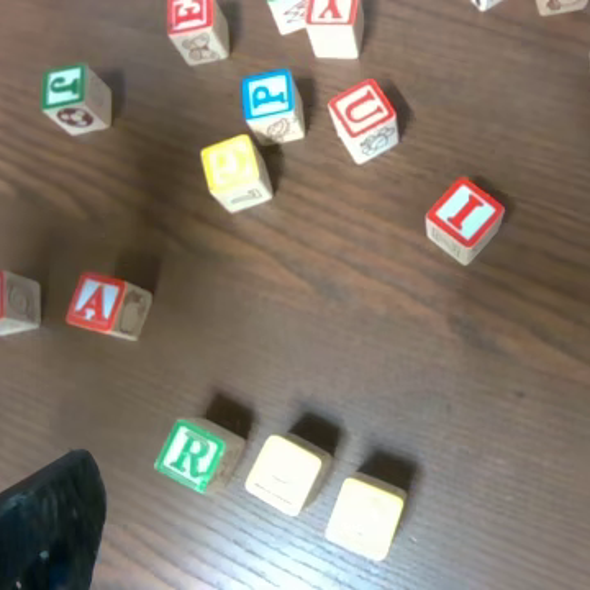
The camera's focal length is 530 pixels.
What's the image-vertical offset of the yellow cube at (x=235, y=166) from the gripper's line in the wrist camera (cm)?
Answer:
up: 1.0 centimeters
How far must the fingertips go to be at the green-edged cube at (x=202, y=451) (cm)?
Answer:
about 19.6 centimeters
What's the lateral misalignment of the yellow cube at (x=235, y=166) relative to the jaws (cm)?
Answer:
left: 7.2 centimeters
How far ahead of the fingertips is the yellow cube at (x=235, y=166), measured along the gripper's pointing direction (cm)?
Answer:
about 23.4 centimeters
